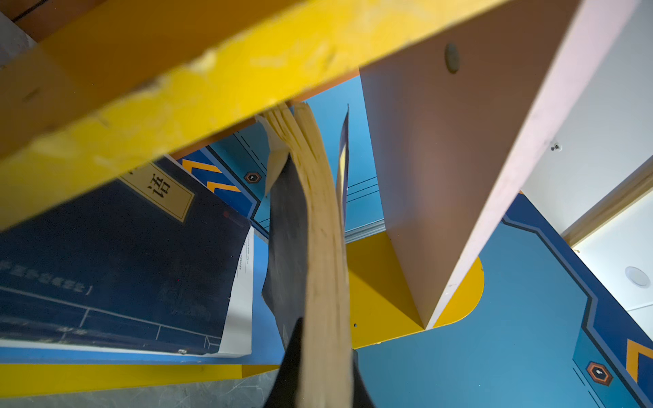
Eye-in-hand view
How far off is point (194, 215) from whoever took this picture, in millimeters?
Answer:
Around 224 mm.
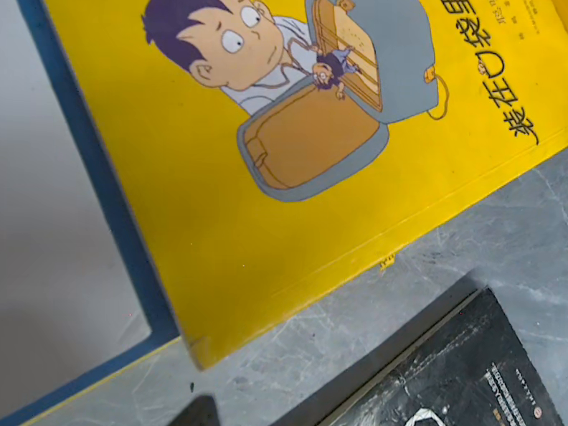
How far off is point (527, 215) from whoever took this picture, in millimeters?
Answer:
Around 378 mm.
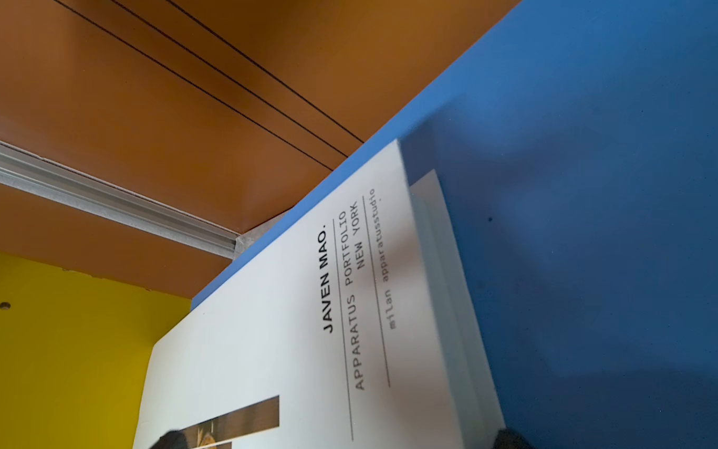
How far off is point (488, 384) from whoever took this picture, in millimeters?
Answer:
Around 107 mm.
